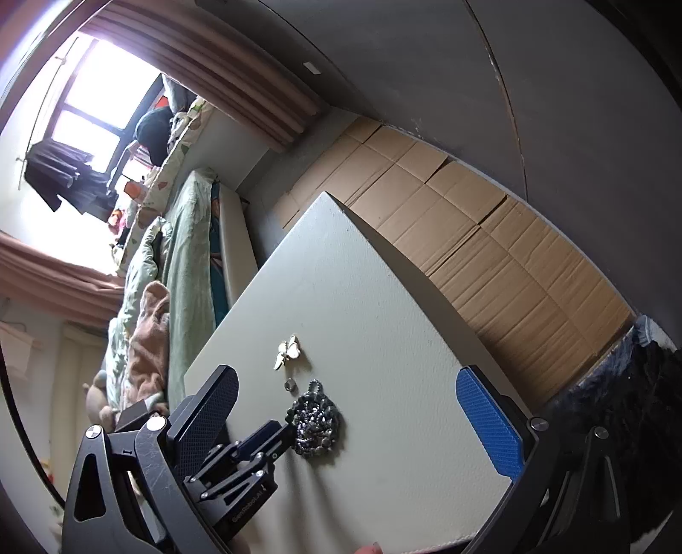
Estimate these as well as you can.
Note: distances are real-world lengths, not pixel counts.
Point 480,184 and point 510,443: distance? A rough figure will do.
74 cm.
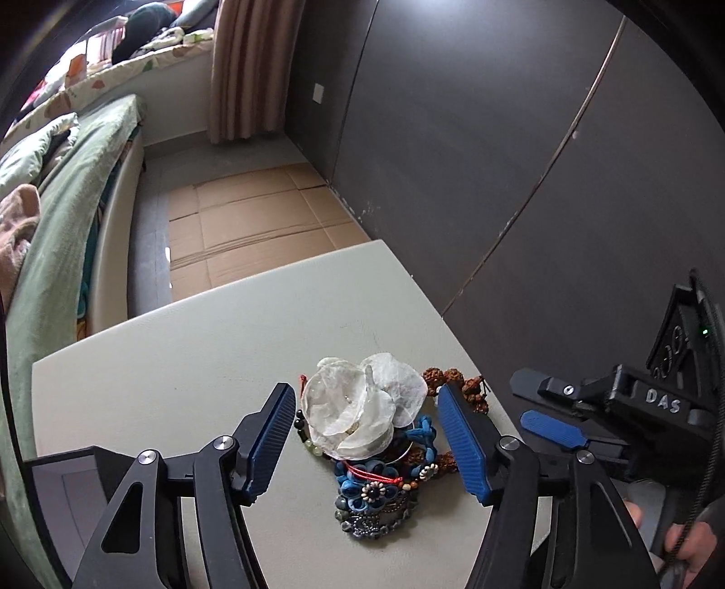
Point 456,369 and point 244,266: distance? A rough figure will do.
73 cm.
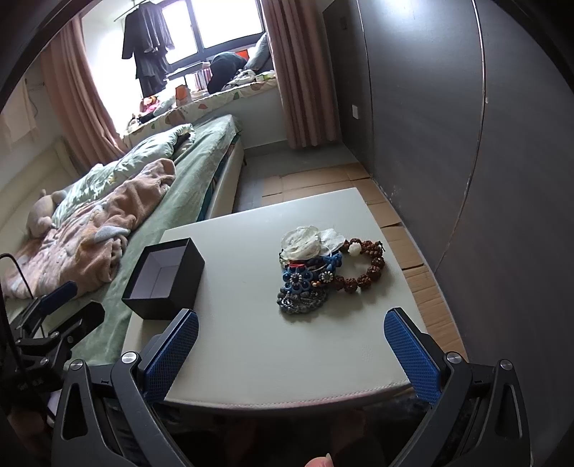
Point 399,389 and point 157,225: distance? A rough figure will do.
58 cm.
